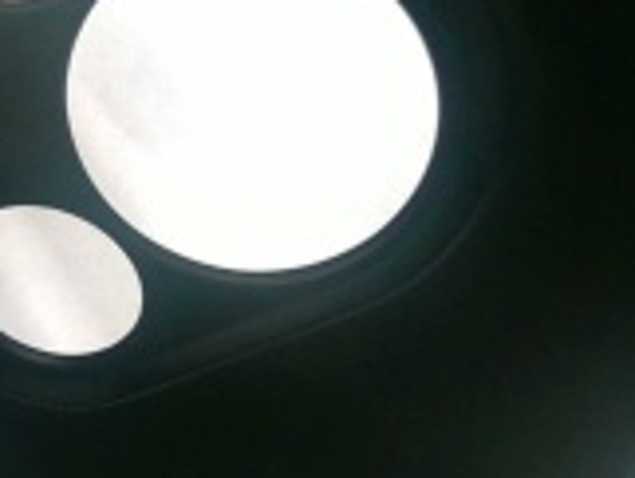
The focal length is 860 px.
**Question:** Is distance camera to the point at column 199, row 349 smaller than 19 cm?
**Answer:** Yes.

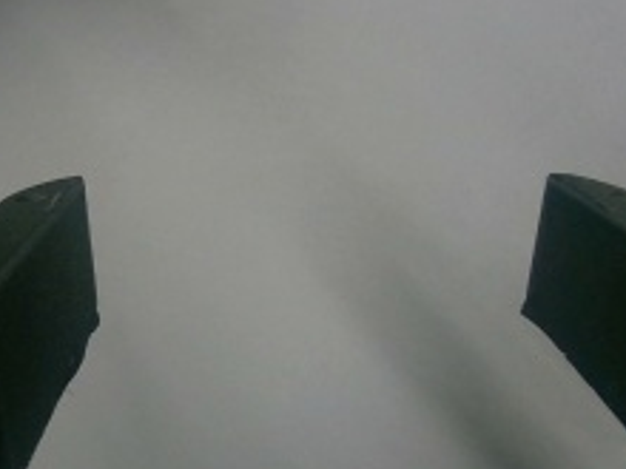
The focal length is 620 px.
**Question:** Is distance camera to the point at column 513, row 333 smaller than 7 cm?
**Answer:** No.

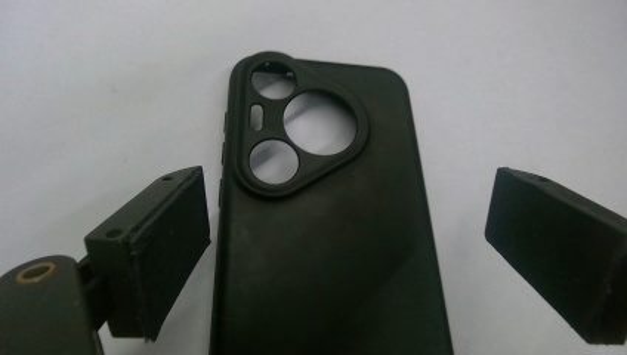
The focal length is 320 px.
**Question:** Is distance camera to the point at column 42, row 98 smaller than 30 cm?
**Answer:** Yes.

